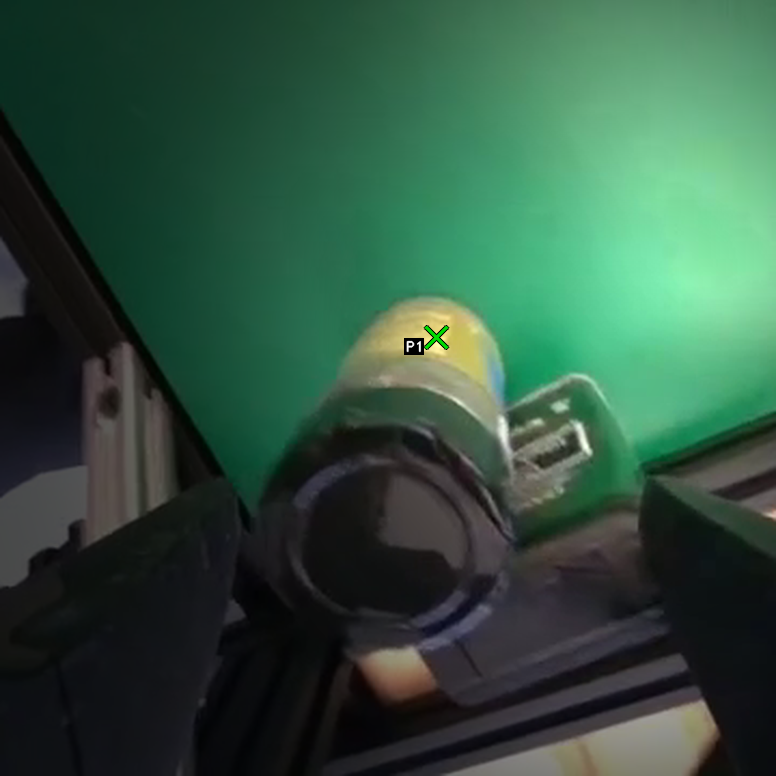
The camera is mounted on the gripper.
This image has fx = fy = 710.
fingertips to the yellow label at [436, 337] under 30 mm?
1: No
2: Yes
1
